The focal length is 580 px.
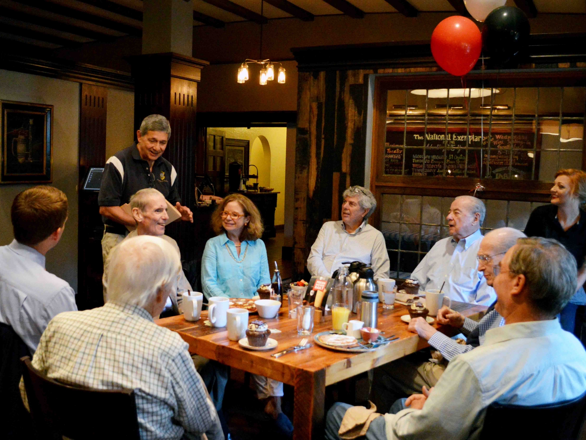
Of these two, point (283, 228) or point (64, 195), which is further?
point (283, 228)

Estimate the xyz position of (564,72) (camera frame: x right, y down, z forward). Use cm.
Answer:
(206, -112, 437)

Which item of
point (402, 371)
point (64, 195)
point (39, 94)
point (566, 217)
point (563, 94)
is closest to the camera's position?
point (64, 195)

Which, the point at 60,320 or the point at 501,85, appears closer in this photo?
the point at 60,320

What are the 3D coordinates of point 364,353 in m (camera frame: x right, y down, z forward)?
(0.29, 0.55, 2.36)

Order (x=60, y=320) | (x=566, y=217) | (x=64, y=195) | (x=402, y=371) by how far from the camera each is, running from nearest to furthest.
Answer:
(x=60, y=320) < (x=64, y=195) < (x=402, y=371) < (x=566, y=217)

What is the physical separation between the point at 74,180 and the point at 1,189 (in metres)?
0.93

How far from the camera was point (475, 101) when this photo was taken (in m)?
4.83

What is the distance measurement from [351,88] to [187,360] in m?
3.80

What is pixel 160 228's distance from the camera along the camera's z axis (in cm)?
324

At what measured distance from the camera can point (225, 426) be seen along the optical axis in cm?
281

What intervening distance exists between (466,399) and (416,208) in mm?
3455

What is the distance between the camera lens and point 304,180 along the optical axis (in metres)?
5.27

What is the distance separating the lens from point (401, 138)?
5.06 m

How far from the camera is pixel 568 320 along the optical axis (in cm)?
375

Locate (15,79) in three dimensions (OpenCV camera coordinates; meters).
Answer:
(-3.00, -1.51, 6.25)

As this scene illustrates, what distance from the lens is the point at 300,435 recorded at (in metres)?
2.20

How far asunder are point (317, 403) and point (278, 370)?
190mm

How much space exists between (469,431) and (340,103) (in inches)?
150

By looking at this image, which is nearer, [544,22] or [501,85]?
[501,85]

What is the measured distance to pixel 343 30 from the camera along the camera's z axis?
349 inches

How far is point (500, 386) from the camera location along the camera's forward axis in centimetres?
164

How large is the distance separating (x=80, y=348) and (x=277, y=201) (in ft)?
45.3
